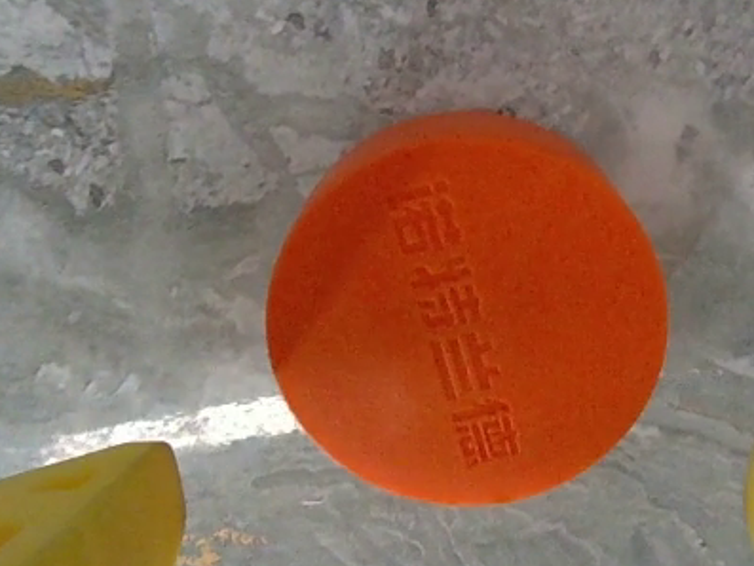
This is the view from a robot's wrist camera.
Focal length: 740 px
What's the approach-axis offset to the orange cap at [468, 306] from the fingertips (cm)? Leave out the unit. 0.7
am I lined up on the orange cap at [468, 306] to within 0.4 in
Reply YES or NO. NO
